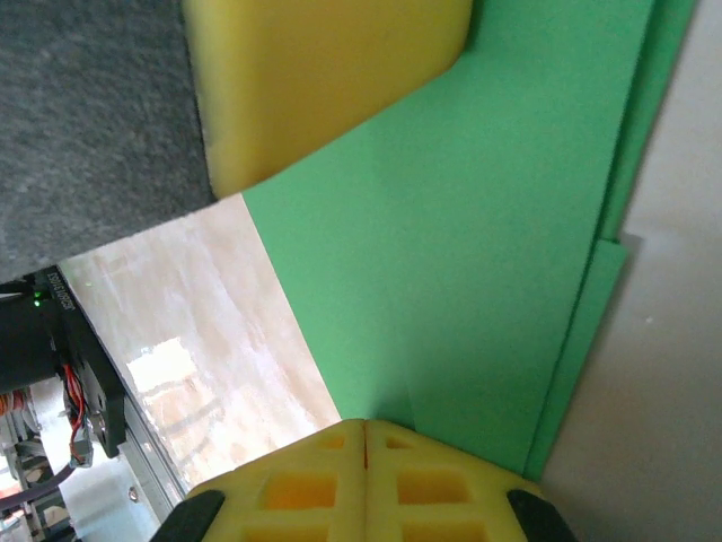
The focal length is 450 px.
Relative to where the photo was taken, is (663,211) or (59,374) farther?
(59,374)

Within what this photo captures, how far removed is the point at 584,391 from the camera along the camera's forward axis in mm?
60

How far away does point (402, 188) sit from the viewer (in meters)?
0.074

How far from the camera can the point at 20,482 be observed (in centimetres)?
309.5

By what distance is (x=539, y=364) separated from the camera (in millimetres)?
64

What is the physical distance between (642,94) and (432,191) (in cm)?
3.0

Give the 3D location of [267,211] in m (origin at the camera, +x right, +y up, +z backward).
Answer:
(-0.022, 0.015, -0.104)

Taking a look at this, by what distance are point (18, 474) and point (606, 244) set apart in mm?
4150

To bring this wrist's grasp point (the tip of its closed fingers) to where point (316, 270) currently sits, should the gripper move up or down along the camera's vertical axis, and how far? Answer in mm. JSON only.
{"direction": "up", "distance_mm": 36}

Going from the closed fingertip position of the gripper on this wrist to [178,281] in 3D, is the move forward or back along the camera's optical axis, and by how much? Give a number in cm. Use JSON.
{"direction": "forward", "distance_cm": 6.1}

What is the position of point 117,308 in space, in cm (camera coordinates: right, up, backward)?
(-12.2, -1.6, -22.0)

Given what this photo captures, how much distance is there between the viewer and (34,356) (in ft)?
0.927

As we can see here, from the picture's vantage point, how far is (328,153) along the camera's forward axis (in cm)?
8.5

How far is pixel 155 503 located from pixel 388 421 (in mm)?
225

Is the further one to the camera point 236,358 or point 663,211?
point 236,358

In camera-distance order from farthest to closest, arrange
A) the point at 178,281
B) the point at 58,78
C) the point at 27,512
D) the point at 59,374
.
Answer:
the point at 27,512 → the point at 59,374 → the point at 178,281 → the point at 58,78

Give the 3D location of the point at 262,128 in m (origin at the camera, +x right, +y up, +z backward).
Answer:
(-0.009, 0.014, -0.042)

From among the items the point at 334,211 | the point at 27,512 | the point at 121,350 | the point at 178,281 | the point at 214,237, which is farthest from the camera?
the point at 27,512

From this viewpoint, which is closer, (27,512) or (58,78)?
(58,78)

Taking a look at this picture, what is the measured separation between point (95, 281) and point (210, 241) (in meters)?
0.150

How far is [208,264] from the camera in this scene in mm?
135

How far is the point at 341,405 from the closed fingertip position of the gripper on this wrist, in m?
0.011

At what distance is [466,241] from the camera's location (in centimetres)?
6.8

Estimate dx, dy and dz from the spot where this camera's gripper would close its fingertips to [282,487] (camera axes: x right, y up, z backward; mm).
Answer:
(-13, 1, 22)

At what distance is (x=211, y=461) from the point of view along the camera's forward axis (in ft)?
0.564

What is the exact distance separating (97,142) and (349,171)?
48 millimetres

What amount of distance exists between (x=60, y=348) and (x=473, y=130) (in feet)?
1.041
